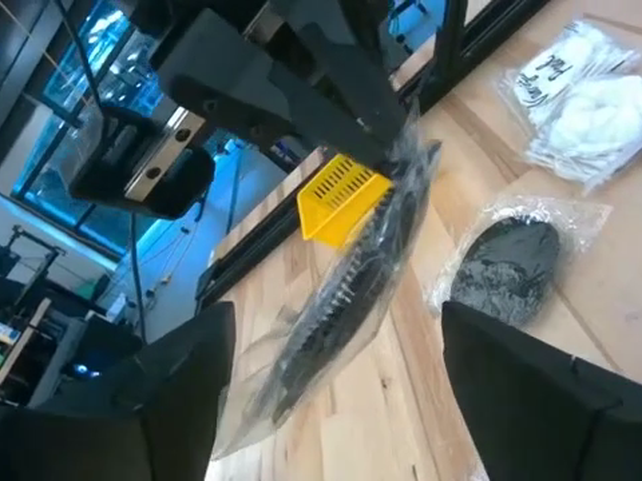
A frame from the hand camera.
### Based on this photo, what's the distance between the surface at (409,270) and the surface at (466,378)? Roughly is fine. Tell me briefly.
Straight-line distance, the surface at (409,270) to the surface at (466,378): 0.3m.

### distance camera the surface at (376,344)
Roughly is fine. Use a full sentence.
The camera is separated from the surface at (376,344) by 0.4m.

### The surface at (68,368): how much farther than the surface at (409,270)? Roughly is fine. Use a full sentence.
The front-to-back separation from the surface at (409,270) back to the surface at (68,368) is 2.7m.

